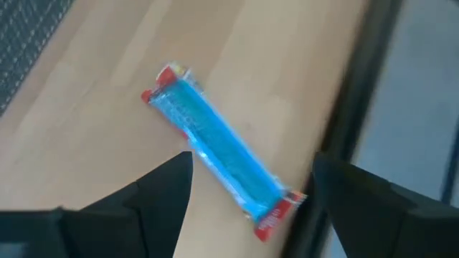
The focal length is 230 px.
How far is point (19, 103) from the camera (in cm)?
14.9
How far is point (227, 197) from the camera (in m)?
0.17
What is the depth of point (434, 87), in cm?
22.1
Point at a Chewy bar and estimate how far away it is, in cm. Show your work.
Pixel: (265, 200)
Edge pixels: (157, 80), (282, 218)
Size in pixels = √((282 - 157)² + (218 - 80)²) = 186 px
Real size ≈ 13.5 cm
Distance = focal length · real size / size in pixels = 230 · 13.5 / 186 = 16.7 cm
